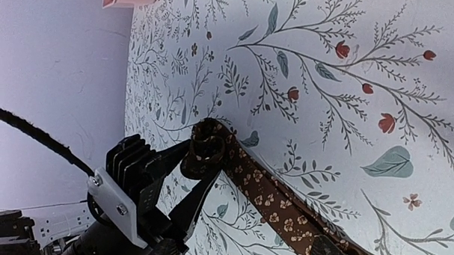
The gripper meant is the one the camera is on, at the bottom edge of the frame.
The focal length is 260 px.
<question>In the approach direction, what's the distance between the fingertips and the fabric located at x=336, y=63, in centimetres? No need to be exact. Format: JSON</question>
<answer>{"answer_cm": 10}</answer>
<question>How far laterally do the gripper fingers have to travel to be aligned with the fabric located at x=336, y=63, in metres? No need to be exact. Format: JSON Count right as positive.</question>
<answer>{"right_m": 0.06}</answer>
